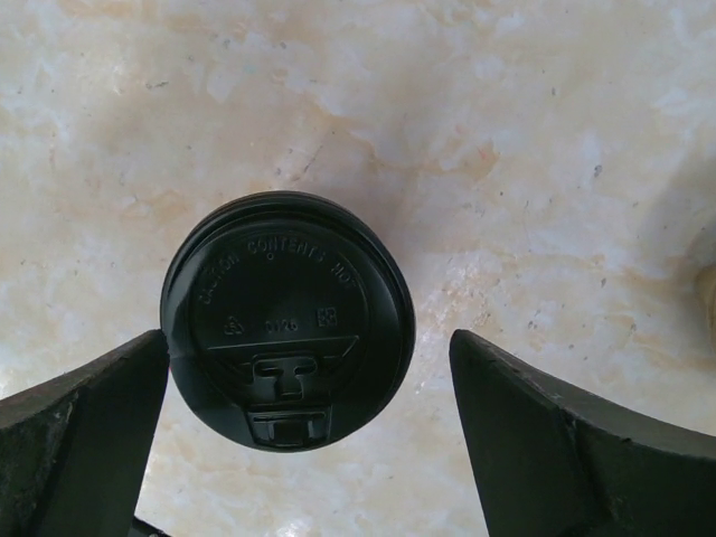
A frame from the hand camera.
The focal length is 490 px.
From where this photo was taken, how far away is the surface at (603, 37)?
236 mm
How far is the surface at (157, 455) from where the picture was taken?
274 mm
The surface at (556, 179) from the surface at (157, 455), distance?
267 mm
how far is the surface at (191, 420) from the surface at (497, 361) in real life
210 mm
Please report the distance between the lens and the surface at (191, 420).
270 mm
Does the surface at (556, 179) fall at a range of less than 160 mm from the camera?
nope
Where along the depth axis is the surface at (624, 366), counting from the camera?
265 mm
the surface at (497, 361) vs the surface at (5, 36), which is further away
the surface at (5, 36)
